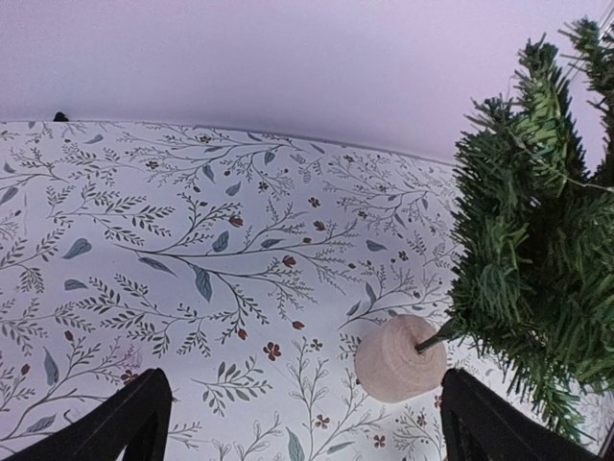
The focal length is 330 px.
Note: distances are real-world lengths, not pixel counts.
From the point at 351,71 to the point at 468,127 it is 35 cm.
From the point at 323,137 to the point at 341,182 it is 13 cm.
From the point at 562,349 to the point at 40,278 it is 37 cm.
